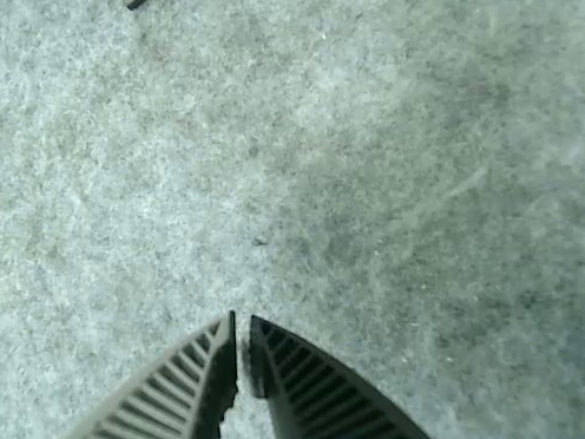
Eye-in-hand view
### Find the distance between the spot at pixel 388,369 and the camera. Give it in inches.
Around 5.8 inches.

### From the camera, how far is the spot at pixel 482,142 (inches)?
Its depth is about 5.8 inches.

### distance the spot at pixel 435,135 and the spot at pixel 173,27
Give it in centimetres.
Best guess: 9.9 centimetres.

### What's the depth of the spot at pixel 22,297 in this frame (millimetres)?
Around 198 millimetres.

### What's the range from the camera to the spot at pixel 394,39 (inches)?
The depth is 6.3 inches.

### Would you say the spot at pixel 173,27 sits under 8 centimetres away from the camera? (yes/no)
no

